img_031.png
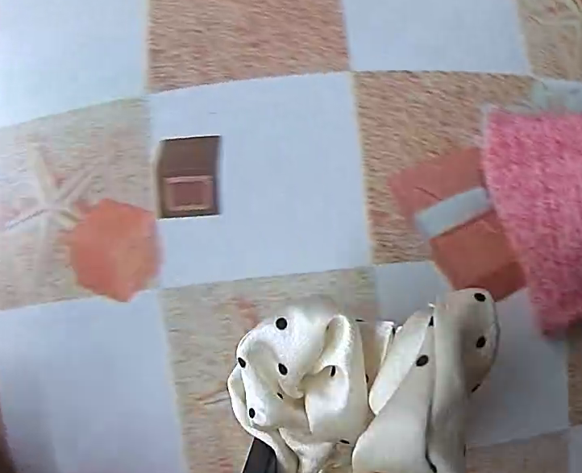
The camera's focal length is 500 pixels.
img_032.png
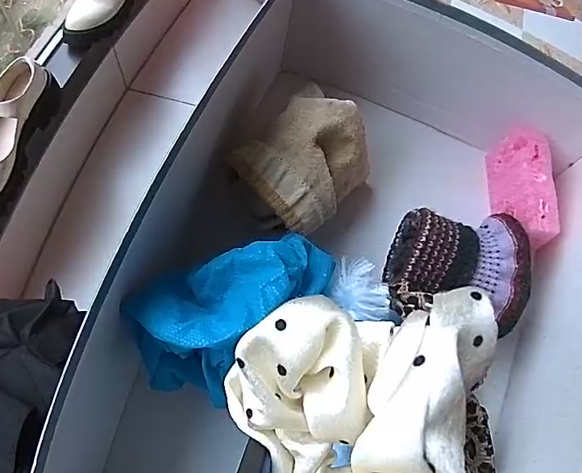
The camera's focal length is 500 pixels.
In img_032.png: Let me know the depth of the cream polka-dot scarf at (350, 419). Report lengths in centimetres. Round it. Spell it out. Nine centimetres
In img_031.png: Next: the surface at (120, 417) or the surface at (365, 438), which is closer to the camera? The surface at (365, 438)
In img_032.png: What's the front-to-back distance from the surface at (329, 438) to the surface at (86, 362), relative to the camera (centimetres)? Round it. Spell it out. Seven centimetres
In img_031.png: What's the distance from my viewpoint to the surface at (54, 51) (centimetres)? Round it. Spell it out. Fifteen centimetres
